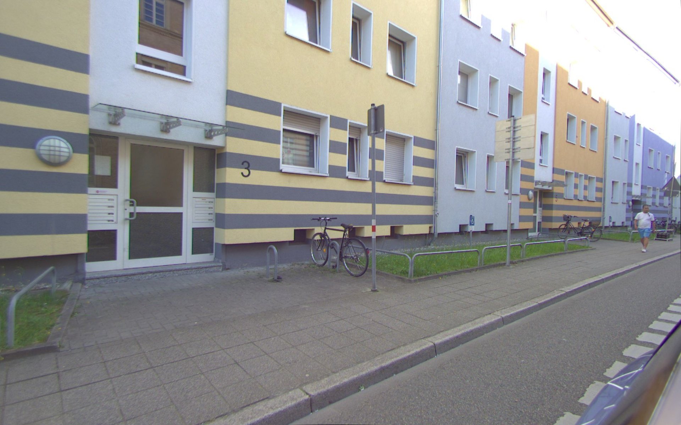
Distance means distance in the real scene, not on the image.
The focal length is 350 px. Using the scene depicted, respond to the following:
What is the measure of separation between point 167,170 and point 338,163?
12.9ft

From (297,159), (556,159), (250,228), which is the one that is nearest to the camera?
(250,228)

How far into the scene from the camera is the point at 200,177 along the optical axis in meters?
6.65

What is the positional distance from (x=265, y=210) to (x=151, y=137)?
236 centimetres

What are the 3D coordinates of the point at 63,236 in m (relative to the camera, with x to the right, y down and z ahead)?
(-3.85, 0.39, 4.97)

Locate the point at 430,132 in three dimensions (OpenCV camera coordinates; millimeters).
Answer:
(2852, -2217, 10691)

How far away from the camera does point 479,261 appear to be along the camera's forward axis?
8276 mm

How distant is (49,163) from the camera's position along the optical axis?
484cm

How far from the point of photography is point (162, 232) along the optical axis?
6217mm

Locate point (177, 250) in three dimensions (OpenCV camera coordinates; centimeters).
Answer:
(-287, 73, 639)

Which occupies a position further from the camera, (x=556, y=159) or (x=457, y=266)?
(x=556, y=159)

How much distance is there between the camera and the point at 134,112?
18.2ft

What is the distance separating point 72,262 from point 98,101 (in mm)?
2321

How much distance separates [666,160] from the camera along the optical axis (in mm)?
27805

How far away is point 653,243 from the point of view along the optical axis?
15.0 meters

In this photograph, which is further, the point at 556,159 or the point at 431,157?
the point at 556,159

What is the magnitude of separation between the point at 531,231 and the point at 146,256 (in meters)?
15.7

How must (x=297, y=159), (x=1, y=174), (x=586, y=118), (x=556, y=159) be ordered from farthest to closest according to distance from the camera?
(x=586, y=118)
(x=556, y=159)
(x=297, y=159)
(x=1, y=174)

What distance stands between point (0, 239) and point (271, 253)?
4146 mm

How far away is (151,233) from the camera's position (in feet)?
20.1

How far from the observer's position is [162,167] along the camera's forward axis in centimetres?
790

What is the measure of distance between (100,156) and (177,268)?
6.99ft

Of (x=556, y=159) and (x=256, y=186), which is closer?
(x=256, y=186)
